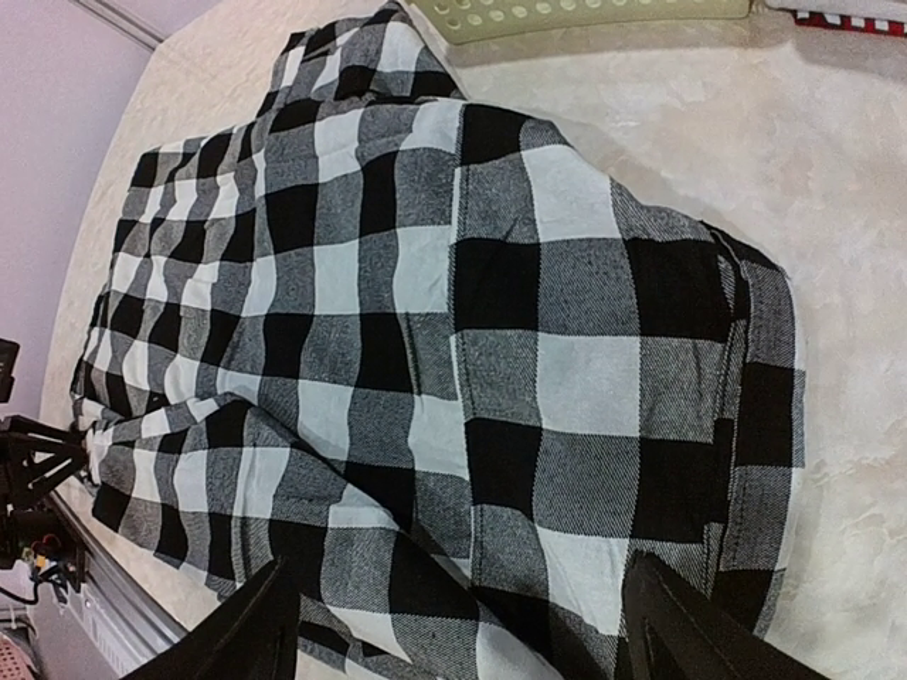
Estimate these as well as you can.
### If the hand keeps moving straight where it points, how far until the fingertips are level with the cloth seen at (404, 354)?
14.6cm

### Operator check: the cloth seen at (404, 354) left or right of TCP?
left

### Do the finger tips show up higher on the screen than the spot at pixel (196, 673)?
yes

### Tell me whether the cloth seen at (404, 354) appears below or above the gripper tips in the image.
above

